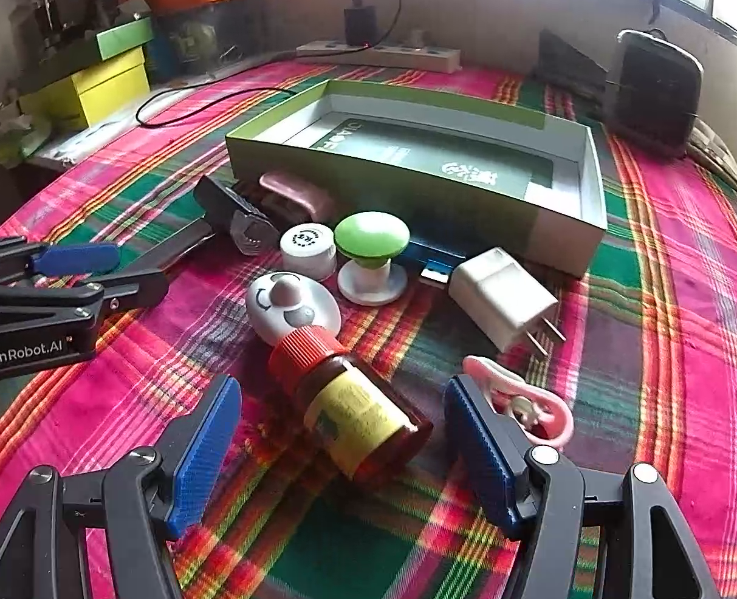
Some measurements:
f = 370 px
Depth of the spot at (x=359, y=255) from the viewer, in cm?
About 15.3 cm from the camera.

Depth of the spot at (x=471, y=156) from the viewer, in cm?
About 26.4 cm from the camera.

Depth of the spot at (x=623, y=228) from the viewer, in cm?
About 21.5 cm from the camera.

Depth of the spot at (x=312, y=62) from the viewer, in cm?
About 50.7 cm from the camera.

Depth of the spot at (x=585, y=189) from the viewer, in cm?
About 22.4 cm from the camera.

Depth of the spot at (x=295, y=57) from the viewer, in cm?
About 53.2 cm from the camera.

